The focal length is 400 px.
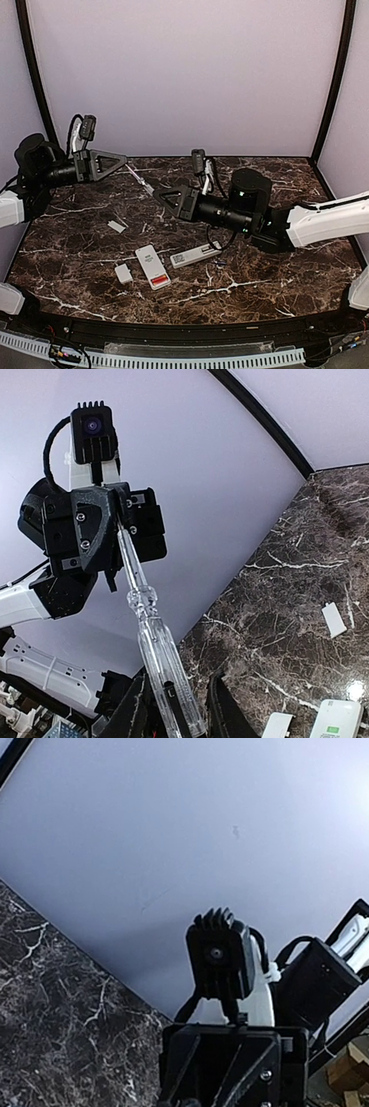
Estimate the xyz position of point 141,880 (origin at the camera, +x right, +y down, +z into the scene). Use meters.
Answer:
(-0.091, -0.088, 0.840)

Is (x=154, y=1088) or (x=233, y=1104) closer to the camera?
(x=233, y=1104)

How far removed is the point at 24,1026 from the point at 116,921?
1.258 feet

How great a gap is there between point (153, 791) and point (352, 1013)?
679mm

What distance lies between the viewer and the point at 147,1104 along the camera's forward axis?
1.882 ft

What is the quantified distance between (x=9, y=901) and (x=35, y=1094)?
439 millimetres

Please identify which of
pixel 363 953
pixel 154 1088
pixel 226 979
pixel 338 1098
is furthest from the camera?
pixel 338 1098

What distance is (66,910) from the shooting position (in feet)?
2.871

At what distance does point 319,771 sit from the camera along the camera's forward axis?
0.742 meters

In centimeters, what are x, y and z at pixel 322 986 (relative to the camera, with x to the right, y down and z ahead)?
(11.0, 5.1, 29.9)

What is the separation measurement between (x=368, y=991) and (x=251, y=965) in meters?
0.731

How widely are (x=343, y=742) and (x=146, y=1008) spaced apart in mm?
696

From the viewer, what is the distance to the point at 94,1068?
0.561m

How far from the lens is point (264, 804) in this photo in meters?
0.773

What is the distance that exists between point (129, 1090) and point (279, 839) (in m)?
0.558

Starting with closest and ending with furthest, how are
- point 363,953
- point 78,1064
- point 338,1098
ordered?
point 363,953
point 78,1064
point 338,1098

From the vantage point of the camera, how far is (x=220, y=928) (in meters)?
0.234

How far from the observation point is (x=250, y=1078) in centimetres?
20.1

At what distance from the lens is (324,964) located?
0.299 meters

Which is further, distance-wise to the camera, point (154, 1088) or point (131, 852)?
point (131, 852)

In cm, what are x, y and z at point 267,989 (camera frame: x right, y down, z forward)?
(6.4, 5.2, 29.9)

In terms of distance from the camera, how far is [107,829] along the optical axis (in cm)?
82.0

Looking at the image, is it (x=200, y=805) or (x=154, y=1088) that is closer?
(x=154, y=1088)
